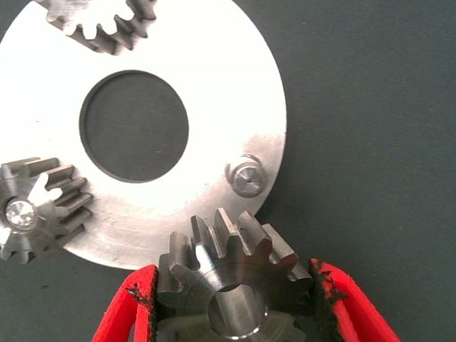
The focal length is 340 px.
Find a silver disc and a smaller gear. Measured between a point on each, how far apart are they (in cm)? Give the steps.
Silver disc: at (205, 48), depth ≈ 15.4 cm
Smaller gear: at (31, 210), depth ≈ 13.9 cm
Difference across the image ≈ 10.1 cm
Depth difference = 15.4 - 13.9 = 1.5 cm
Distance = √(difference across the image² + depth difference²) = √(10.1² + 1.5²) = 10.2 cm
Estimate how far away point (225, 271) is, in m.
0.085
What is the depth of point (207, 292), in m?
0.086
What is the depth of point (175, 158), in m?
0.166
